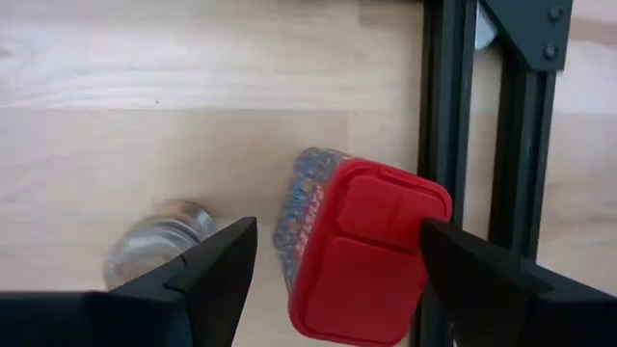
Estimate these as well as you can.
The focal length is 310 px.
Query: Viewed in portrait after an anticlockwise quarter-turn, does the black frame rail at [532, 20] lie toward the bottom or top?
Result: top
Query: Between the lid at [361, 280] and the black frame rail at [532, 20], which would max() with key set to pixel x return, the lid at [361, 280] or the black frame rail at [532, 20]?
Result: the black frame rail
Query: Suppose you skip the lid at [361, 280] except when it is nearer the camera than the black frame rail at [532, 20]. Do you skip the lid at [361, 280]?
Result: no
